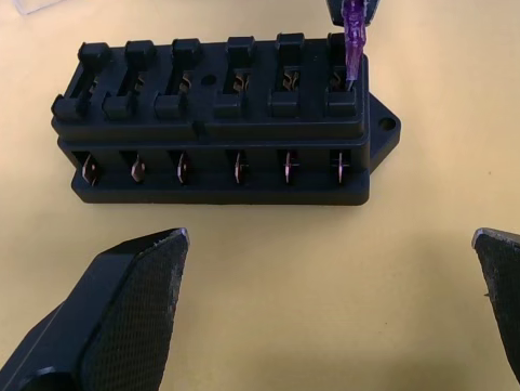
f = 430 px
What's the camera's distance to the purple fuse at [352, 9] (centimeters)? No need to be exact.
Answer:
Maybe 10 cm.
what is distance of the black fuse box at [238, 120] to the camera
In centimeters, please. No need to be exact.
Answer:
It's 12 cm away.
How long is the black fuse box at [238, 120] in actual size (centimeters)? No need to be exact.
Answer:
It's 10 cm long.
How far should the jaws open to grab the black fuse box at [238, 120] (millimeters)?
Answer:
Approximately 48 mm.
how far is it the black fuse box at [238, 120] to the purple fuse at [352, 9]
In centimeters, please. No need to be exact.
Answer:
Roughly 4 cm.
